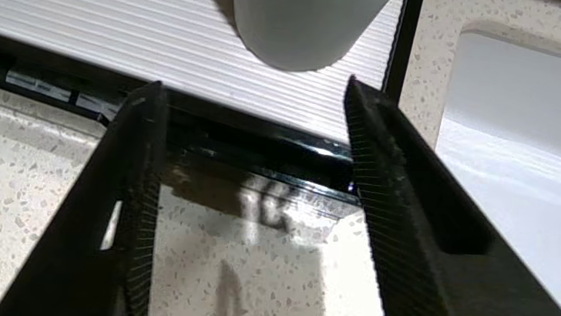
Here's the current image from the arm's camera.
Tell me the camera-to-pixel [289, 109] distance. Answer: ~22.4 centimeters
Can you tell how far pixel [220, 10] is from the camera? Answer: ~23.4 centimeters
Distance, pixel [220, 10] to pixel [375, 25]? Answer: ~7.4 centimeters
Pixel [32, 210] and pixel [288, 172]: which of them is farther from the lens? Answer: pixel [32, 210]
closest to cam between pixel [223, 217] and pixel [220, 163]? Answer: pixel [220, 163]
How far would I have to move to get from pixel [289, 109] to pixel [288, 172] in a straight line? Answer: ~2.9 centimeters
